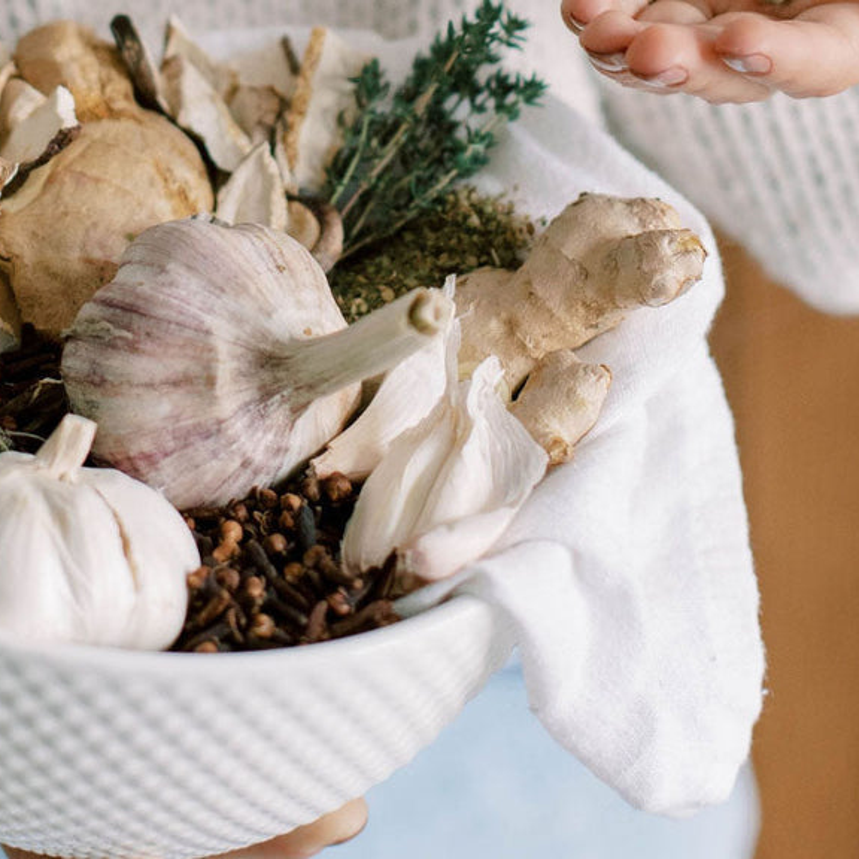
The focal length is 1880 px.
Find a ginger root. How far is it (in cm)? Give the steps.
Location: (577, 282)
Edges: (463, 342), (683, 227)
Apparent span = √((683 - 463)² + (342 - 227)²) = 248 px
Physical span ≈ 5.9 cm
Distance = focal length × physical span / apparent span = 1880 × 5.9 / 248 = 44.7 cm
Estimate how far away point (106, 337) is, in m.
0.419
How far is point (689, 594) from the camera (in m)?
0.458
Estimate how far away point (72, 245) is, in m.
0.464
